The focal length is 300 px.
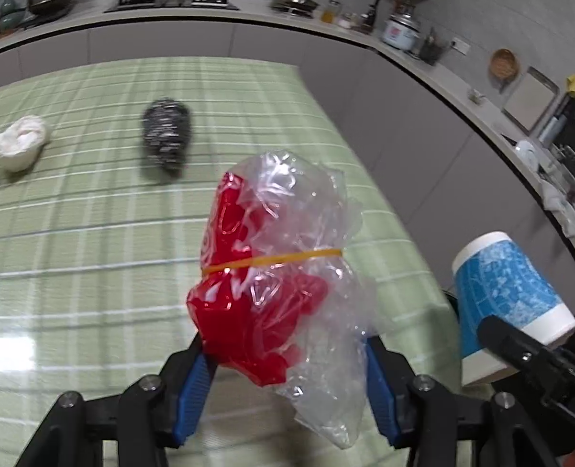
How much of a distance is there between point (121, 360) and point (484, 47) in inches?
86.90

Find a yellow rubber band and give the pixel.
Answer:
(275, 260)

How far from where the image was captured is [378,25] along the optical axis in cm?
177.4

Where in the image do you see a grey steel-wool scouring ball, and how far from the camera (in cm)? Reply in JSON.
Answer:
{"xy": [165, 137], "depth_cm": 22.4}

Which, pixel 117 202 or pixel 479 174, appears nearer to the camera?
pixel 117 202

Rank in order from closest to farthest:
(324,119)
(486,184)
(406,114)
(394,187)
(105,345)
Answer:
(105,345) → (324,119) → (486,184) → (406,114) → (394,187)

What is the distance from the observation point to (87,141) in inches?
9.78

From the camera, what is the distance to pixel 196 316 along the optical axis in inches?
3.80

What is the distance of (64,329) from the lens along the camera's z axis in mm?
138

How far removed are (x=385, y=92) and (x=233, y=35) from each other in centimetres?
92.0

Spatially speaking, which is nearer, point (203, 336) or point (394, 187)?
point (203, 336)

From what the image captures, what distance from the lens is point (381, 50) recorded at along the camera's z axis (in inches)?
58.58

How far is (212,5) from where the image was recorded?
1203 mm

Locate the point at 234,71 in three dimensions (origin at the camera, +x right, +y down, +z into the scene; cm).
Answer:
(-8.7, -27.5, 43.4)

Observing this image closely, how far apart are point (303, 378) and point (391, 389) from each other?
0.107ft

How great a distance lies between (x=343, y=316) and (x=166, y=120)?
221mm

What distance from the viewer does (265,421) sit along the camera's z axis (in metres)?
0.141

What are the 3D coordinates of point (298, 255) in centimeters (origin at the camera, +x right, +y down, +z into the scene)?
(0.4, 0.8, 10.5)

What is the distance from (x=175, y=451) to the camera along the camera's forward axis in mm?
116

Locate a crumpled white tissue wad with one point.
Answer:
(18, 147)

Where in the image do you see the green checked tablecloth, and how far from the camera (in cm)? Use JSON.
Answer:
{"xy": [55, 261], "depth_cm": 16.3}
